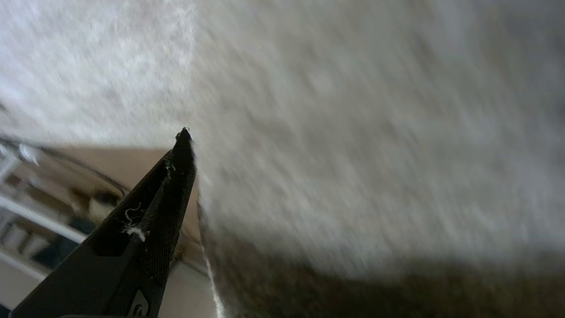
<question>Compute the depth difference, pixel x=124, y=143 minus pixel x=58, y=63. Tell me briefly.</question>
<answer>15.6 centimetres.</answer>
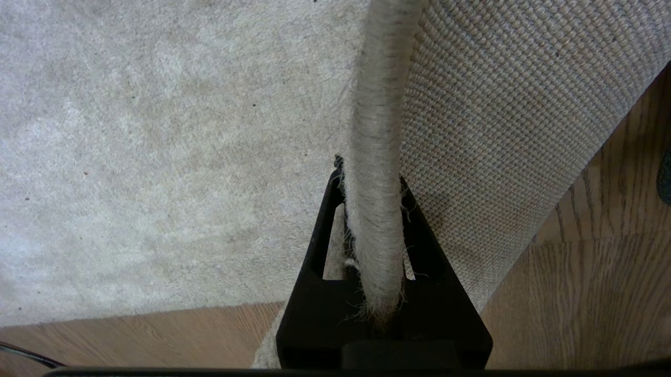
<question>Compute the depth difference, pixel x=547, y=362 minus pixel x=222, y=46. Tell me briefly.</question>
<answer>18.6 centimetres.</answer>
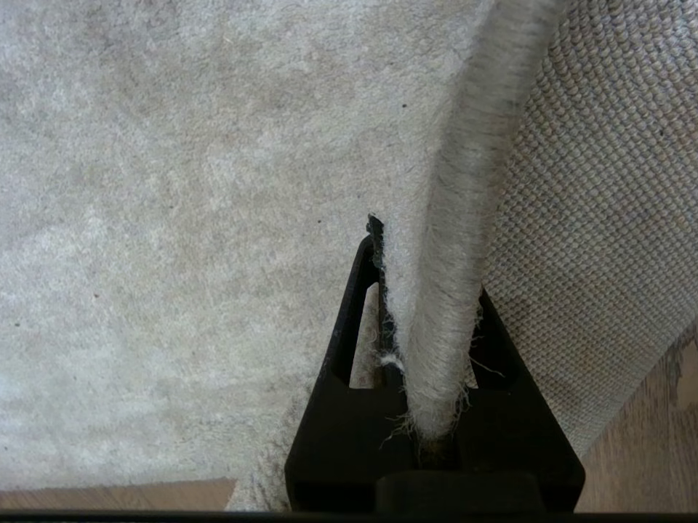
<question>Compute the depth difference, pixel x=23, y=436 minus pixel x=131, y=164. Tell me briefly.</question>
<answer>18.4 centimetres.</answer>
